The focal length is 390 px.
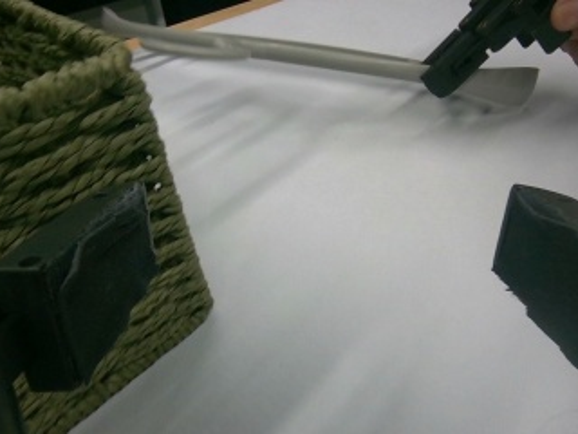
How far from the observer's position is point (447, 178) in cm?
25.1

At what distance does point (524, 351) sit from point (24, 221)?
18.7 cm

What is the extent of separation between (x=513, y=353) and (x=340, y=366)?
2.88 inches

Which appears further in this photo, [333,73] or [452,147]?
[333,73]

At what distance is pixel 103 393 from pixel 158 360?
2.3 cm

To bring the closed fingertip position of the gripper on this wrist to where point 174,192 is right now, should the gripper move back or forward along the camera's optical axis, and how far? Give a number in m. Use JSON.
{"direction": "forward", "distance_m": 0.024}

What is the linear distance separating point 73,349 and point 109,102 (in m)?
0.069

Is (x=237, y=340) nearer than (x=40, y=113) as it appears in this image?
No

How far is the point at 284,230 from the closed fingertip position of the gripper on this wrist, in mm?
111

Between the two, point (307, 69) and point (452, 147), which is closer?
point (452, 147)

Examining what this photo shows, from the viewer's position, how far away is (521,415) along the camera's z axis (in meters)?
0.143

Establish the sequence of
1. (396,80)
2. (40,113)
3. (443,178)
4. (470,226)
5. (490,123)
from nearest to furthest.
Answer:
(40,113), (470,226), (443,178), (490,123), (396,80)

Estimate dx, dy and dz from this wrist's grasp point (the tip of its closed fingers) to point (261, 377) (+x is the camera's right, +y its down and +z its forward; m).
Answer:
(-0.023, 0.063, 0.047)

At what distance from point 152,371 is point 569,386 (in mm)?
167

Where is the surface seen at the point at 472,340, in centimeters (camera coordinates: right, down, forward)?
(7.9, 5.3, 16.6)

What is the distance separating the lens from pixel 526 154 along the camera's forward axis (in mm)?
267

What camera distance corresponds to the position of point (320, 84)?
14.14 inches

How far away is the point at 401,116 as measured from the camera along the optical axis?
12.28 inches

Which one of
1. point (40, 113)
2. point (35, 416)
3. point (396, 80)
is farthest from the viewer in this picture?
point (396, 80)

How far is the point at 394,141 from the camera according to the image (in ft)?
0.932

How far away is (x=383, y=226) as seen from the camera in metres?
0.220

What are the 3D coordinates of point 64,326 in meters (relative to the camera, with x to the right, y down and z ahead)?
(-0.037, 0.018, 0.064)

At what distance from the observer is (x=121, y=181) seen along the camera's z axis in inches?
4.72

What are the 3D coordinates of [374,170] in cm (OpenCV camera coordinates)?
(5.7, -3.1, 25.9)

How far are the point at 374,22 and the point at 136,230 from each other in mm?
490

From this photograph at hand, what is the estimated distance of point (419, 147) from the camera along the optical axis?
27.8 cm

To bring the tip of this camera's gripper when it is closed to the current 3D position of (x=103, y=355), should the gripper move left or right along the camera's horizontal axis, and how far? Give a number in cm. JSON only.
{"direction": "left", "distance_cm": 4.7}
